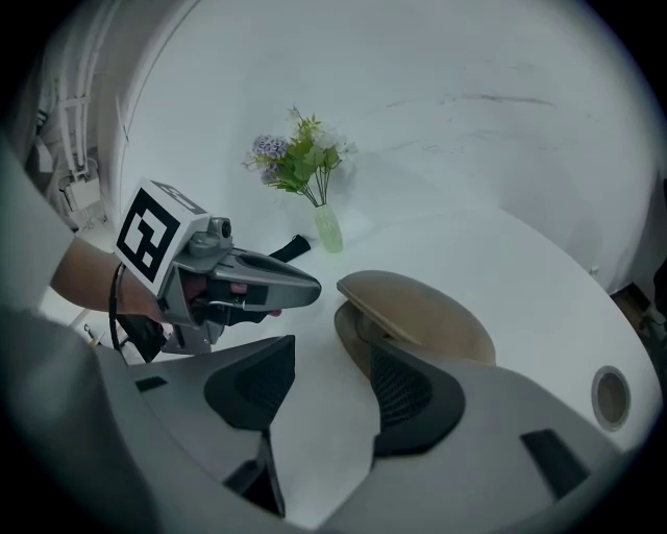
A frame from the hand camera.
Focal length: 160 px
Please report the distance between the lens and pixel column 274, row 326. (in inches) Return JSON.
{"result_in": 10.8}
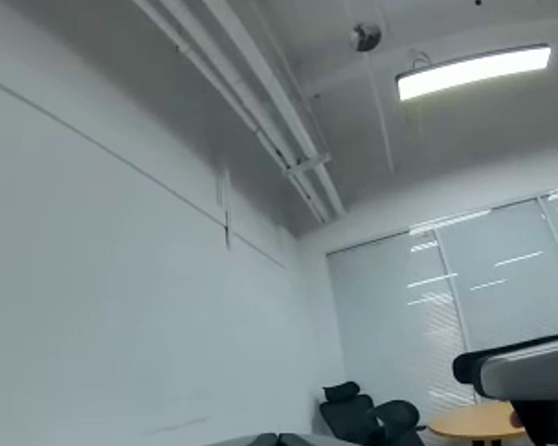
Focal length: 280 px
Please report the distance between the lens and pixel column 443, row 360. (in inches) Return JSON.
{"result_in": 73.7}
